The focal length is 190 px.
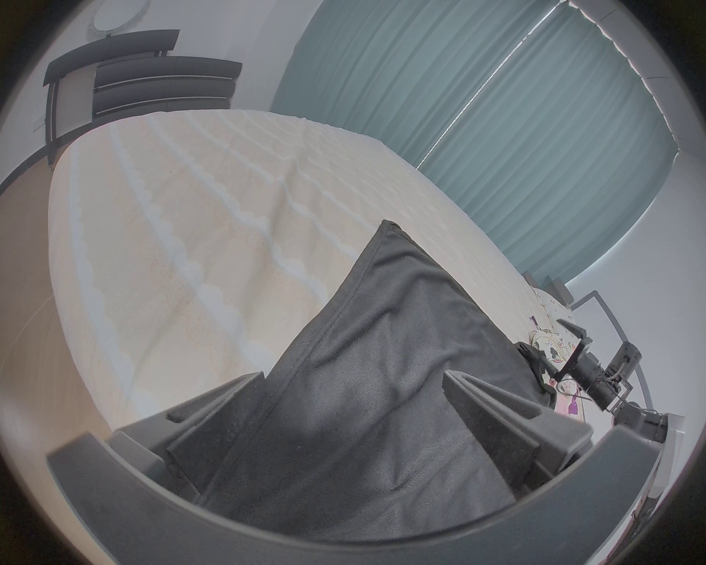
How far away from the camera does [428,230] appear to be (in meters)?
0.425

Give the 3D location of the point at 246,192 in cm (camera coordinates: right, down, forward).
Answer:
(-12.4, -10.7, 19.6)

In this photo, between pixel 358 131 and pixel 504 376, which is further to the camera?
pixel 358 131

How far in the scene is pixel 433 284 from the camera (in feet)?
0.850

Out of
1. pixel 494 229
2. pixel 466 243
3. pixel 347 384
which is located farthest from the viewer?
pixel 494 229

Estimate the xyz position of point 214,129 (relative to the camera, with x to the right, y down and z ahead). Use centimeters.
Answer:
(-25.9, -28.8, 24.7)

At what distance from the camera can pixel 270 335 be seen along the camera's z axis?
0.128m

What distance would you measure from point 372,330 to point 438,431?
111 mm

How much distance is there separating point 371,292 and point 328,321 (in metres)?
0.057

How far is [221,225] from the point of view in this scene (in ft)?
0.507

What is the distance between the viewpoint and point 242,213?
17.5 centimetres

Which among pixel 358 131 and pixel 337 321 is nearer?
pixel 337 321

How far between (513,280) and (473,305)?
2.423 ft

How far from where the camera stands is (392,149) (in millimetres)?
1348

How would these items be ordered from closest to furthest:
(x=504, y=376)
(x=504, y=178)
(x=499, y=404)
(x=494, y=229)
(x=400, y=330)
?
(x=499, y=404) → (x=400, y=330) → (x=504, y=376) → (x=504, y=178) → (x=494, y=229)

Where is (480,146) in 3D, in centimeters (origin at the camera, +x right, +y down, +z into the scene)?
(93.9, -100.2, 104.4)

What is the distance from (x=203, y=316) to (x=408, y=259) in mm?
244

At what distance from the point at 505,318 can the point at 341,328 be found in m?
0.474

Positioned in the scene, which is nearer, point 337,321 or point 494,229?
point 337,321

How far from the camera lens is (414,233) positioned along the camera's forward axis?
361mm

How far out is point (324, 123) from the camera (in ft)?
4.734

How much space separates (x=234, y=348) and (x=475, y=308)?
1.171 ft

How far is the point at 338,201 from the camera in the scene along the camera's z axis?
0.286 meters
